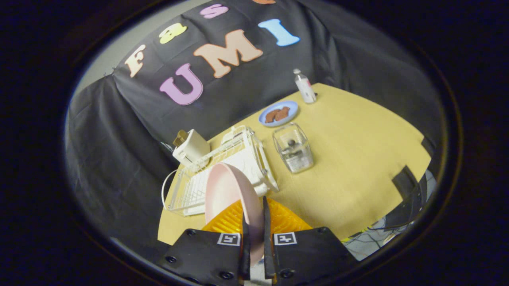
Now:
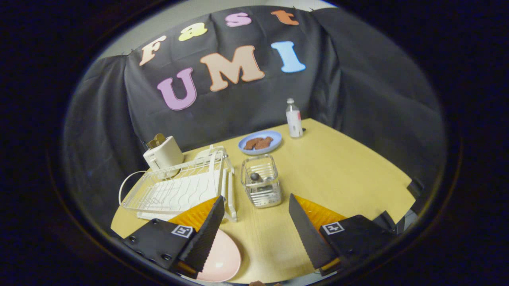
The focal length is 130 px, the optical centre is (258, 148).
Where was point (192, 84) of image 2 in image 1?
[194, 77]
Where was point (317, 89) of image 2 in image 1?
[317, 55]
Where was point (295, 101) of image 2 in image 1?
[301, 70]
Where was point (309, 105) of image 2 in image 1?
[314, 70]
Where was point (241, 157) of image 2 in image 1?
[266, 131]
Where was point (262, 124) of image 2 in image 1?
[274, 97]
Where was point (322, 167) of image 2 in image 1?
[342, 128]
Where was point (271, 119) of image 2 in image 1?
[281, 90]
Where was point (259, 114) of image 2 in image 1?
[269, 89]
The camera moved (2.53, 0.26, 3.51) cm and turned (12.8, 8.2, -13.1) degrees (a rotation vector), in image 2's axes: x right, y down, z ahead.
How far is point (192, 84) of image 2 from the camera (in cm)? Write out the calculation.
Same point in image 1: (194, 77)
Lens distortion: too large to triangulate
Estimated depth ~ 65.3 cm
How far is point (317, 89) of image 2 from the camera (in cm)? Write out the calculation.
Same point in image 1: (317, 55)
Lens distortion: too large to triangulate
Estimated depth ~ 72.2 cm
